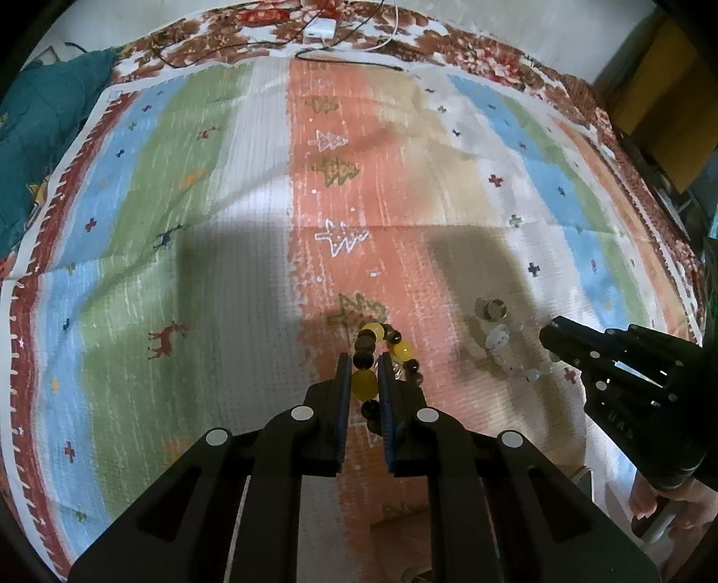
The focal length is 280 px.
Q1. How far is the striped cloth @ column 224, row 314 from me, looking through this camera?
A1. Somewhere near 173 millimetres.

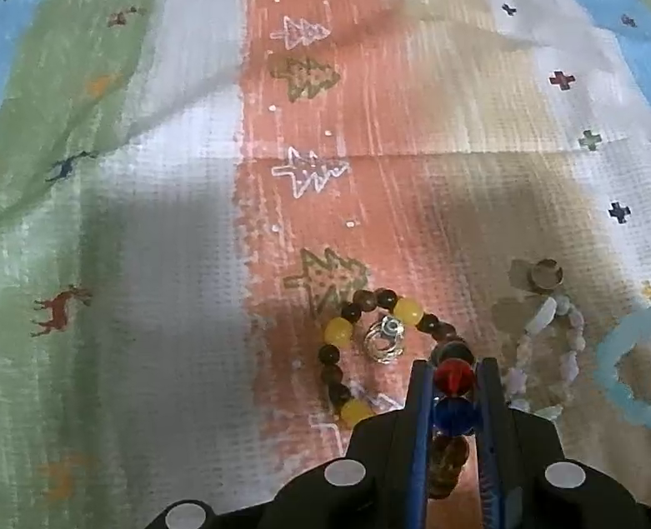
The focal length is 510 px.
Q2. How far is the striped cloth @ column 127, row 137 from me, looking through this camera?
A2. Somewhere near 272 millimetres.

